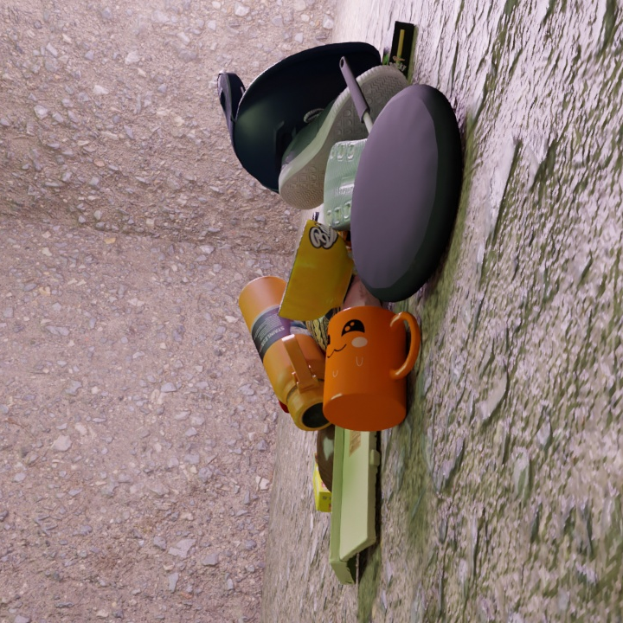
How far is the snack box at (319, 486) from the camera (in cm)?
109.6
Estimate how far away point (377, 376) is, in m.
0.71
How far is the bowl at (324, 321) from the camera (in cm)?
100.5
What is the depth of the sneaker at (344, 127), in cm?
100.2
